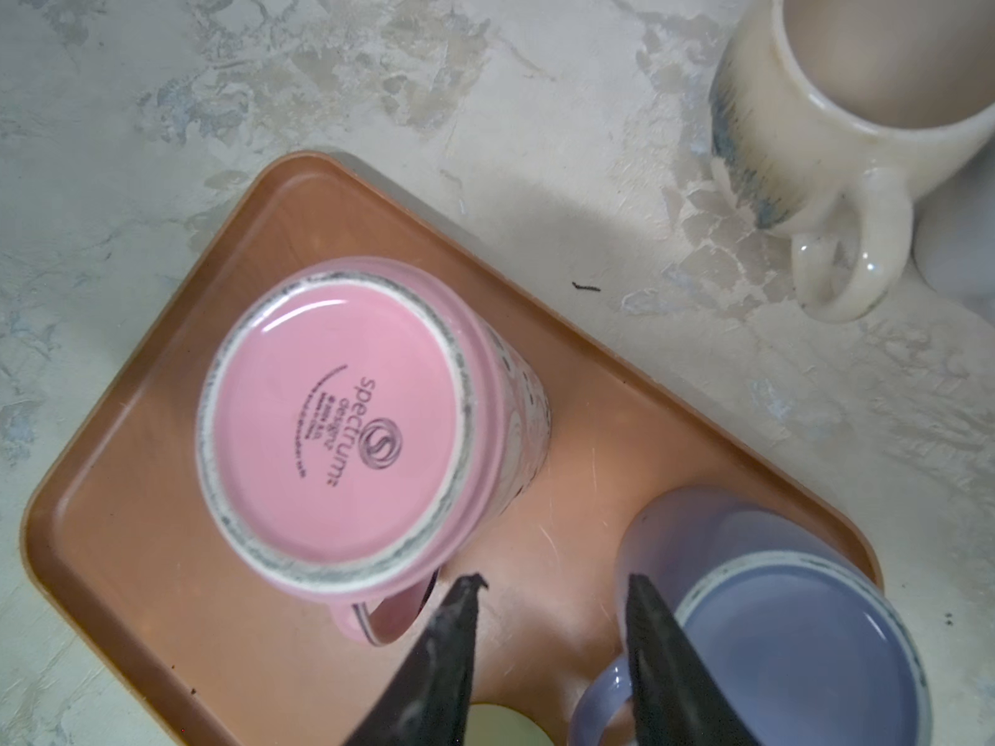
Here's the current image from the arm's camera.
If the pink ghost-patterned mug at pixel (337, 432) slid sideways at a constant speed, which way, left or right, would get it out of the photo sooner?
left
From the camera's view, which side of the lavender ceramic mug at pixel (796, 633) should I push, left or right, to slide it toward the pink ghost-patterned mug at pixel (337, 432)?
right
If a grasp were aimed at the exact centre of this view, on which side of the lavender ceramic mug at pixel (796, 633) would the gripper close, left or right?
left
